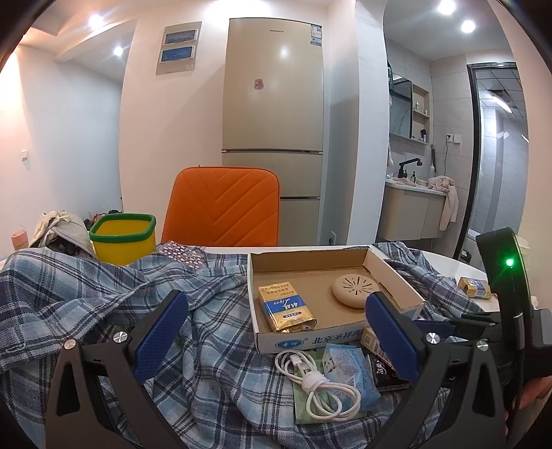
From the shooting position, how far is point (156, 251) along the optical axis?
1.169 feet

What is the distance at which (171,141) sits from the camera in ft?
4.391

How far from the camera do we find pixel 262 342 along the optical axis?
20.6 cm

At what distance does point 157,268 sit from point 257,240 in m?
0.258

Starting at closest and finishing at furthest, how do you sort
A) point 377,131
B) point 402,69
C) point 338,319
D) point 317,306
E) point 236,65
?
1. point 338,319
2. point 317,306
3. point 236,65
4. point 377,131
5. point 402,69

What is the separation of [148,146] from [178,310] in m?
1.667

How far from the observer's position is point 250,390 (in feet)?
0.544

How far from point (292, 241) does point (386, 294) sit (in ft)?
2.890

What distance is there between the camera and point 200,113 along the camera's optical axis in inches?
51.31

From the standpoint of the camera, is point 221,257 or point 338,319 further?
point 221,257

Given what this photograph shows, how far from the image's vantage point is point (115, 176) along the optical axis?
8.327 feet

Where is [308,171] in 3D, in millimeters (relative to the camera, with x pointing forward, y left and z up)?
(1069, -177, 307)

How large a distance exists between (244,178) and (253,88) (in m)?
0.663

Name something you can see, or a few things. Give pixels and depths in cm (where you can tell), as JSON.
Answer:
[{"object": "beige round disc", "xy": [354, 290], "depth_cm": 31.0}, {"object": "blue tissue pack", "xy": [352, 370], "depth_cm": 16.0}, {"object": "orange chair", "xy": [224, 207], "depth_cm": 55.5}, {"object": "white cable", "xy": [311, 383]}, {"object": "fridge", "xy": [273, 104], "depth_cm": 92.2}, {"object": "blue plaid shirt", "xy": [104, 294], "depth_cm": 15.3}]

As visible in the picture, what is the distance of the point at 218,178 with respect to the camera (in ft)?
1.826

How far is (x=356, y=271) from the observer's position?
393 mm

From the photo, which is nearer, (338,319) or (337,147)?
(338,319)

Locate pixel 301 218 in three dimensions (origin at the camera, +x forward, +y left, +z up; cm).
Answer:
(115.2, -14.7, 6.5)
